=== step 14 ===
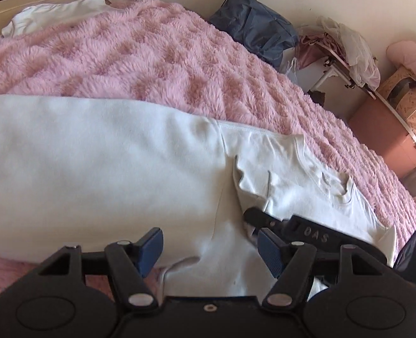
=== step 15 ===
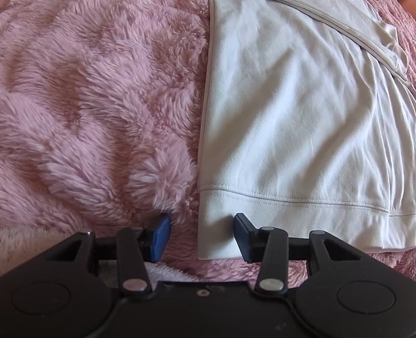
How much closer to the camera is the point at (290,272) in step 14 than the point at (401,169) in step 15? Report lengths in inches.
7.0 inches
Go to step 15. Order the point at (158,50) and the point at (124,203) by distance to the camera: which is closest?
the point at (124,203)
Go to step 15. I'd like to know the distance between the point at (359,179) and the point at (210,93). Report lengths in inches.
7.1 inches
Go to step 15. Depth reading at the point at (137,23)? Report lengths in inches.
7.7 inches
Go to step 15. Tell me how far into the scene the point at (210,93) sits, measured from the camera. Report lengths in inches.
7.7 inches
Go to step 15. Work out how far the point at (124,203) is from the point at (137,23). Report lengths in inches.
7.0 inches
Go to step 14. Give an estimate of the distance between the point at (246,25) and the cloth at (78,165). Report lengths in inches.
52.4 inches
